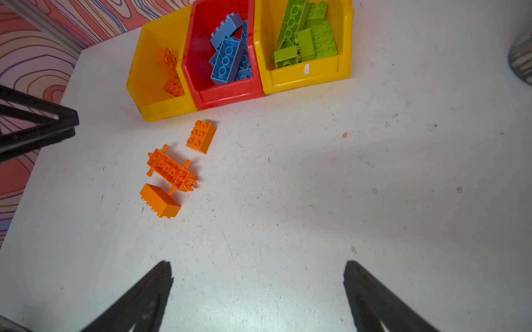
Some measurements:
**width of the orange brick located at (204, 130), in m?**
0.037 m

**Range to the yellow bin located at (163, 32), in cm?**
37.7 cm

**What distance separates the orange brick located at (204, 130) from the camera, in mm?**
318 mm

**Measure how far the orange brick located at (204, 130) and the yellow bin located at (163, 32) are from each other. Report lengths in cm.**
22.8 cm

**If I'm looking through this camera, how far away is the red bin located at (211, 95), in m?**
0.305 m

